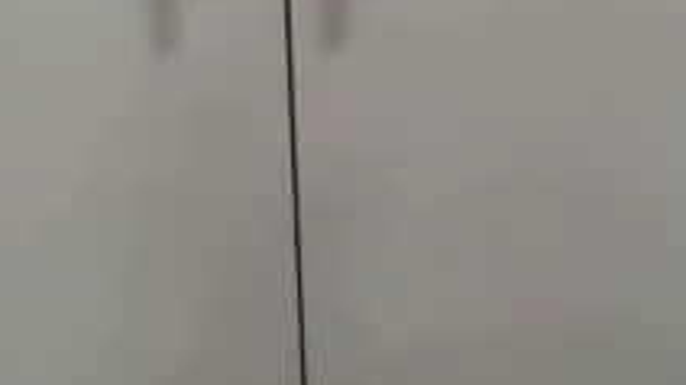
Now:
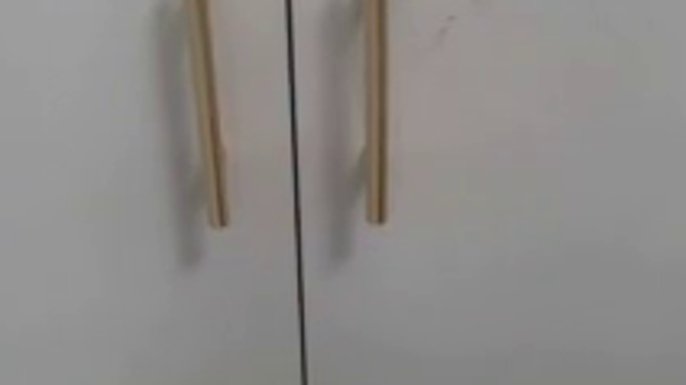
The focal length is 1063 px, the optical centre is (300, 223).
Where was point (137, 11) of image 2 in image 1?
out of view
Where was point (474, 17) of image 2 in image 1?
out of view
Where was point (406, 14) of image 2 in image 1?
out of view
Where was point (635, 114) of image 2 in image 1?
out of view
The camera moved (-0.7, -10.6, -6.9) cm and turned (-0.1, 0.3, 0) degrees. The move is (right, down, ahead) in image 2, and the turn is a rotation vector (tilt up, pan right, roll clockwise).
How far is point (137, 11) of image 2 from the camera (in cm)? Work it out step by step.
In image 1: out of view, so can't triangulate
Estimated depth: about 48.5 cm
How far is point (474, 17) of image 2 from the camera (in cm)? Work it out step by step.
In image 1: out of view, so can't triangulate
Estimated depth: about 49.1 cm
